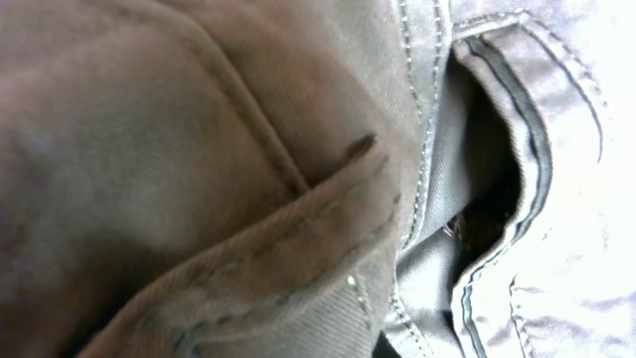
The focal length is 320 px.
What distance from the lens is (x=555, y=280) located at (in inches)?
5.58

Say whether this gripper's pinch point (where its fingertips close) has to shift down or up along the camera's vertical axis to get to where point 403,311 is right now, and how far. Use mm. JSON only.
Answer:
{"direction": "down", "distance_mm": 18}

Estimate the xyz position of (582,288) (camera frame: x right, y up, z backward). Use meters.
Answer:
(0.121, -0.050, -0.146)

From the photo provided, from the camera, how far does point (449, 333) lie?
5.23 inches

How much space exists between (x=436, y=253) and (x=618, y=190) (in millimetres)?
86

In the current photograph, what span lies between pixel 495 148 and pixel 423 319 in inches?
2.85

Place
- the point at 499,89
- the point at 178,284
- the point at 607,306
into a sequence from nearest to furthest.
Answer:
the point at 178,284, the point at 499,89, the point at 607,306

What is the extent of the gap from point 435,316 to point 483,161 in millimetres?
65

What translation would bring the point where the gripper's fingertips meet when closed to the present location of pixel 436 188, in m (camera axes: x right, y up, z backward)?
(0.043, 0.031, -0.019)

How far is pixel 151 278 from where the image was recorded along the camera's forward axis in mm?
62

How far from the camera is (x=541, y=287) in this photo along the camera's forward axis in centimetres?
14.2

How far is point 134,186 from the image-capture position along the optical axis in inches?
2.37

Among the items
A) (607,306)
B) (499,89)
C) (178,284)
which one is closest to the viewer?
(178,284)

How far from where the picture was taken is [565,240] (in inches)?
5.34

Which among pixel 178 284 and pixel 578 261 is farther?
pixel 578 261

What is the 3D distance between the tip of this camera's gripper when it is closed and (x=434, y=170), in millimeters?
58

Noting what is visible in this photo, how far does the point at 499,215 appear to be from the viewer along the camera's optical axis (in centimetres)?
12.6

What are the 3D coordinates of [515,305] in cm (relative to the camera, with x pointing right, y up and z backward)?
(8.6, -5.5, -13.9)

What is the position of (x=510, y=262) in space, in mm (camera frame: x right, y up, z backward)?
(78, -33, -131)

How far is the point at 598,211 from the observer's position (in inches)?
5.37

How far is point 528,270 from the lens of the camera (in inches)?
5.38

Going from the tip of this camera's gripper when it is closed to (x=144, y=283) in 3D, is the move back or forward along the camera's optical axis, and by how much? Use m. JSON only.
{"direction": "back", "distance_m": 0.034}

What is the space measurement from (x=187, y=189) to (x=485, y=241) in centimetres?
11.6

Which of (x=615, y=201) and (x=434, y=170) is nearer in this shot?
(x=434, y=170)

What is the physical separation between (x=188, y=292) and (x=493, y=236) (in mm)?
116

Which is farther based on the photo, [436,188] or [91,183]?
[436,188]

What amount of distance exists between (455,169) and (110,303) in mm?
108
